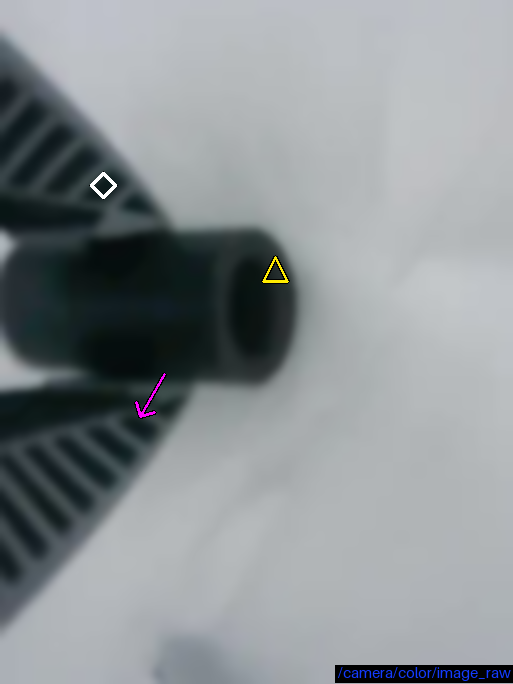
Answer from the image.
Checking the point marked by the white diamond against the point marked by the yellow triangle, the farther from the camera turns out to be the point marked by the yellow triangle.
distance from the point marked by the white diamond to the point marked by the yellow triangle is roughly four centimetres
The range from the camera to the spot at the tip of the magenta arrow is nine centimetres.
